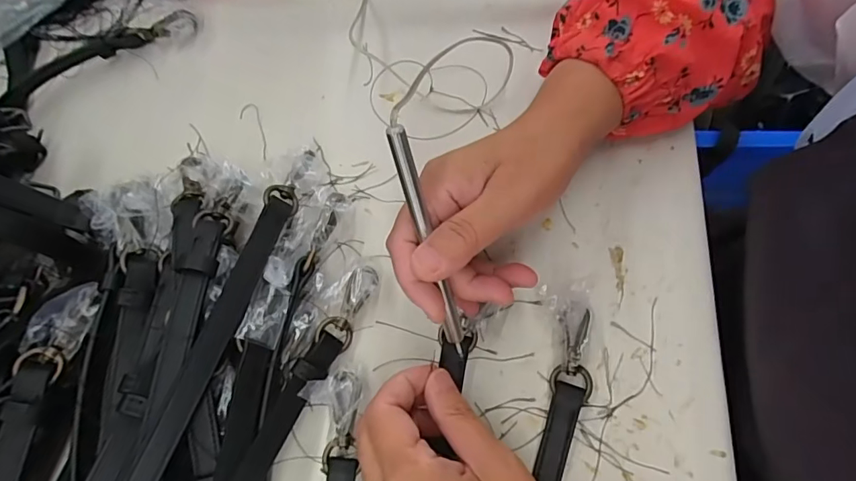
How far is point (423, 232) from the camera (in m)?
0.243
